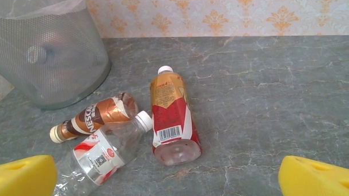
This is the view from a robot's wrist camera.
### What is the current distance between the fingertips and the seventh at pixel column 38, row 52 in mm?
About 397 millimeters.

